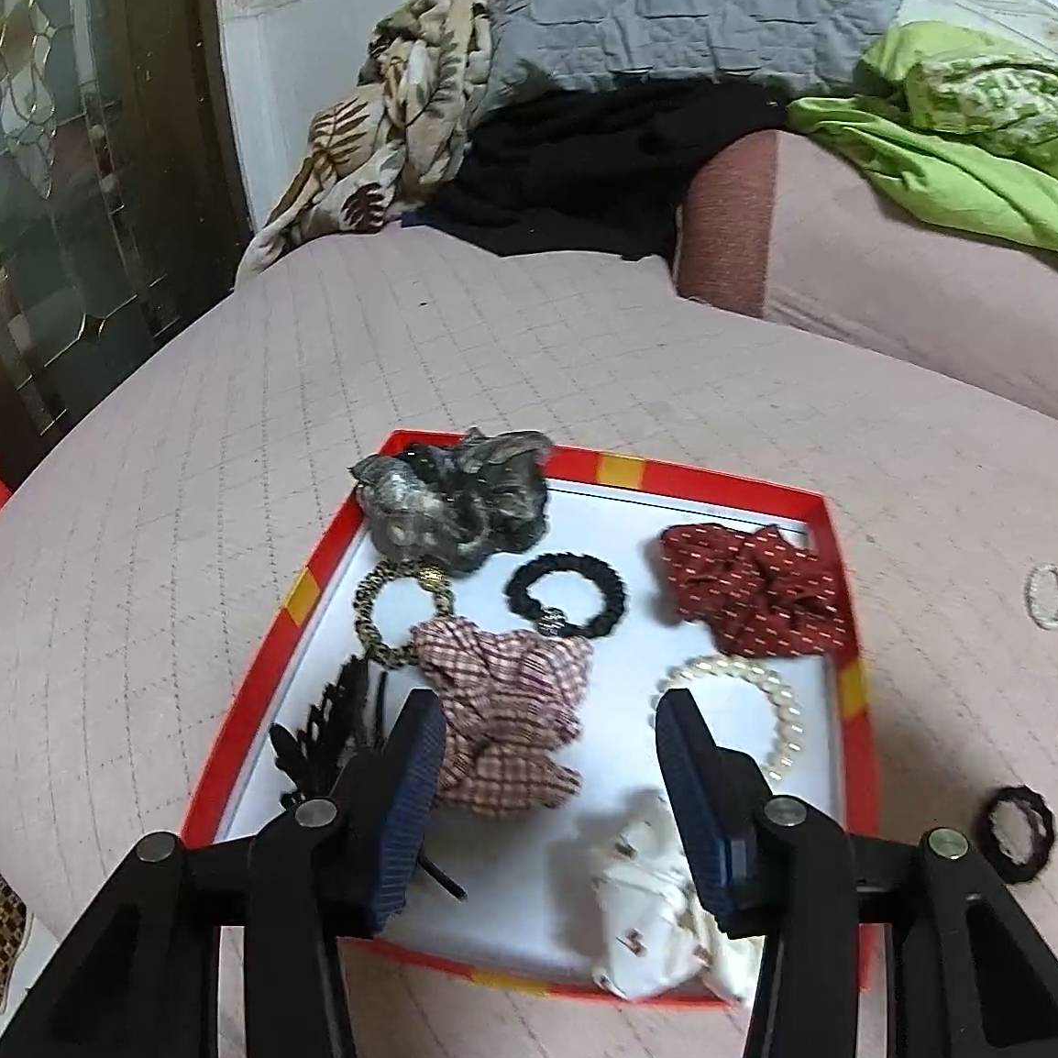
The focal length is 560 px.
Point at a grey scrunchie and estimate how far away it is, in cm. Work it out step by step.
Location: (456, 506)
Endpoints: (369, 530), (545, 481)
Apparent size = √((545 − 369)² + (530 − 481)²) = 183 px
Actual size ≈ 9.1 cm
Distance from the camera = focal length × actual size / apparent size = 560 × 9.1 / 183 = 27.8 cm
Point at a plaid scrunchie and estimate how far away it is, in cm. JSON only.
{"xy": [506, 717], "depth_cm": 20.7}
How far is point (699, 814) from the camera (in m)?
0.081
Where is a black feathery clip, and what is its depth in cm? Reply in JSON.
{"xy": [331, 742], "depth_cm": 19.3}
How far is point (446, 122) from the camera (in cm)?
55.4
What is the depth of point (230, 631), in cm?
26.5
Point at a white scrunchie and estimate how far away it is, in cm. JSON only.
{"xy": [656, 906], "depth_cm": 15.0}
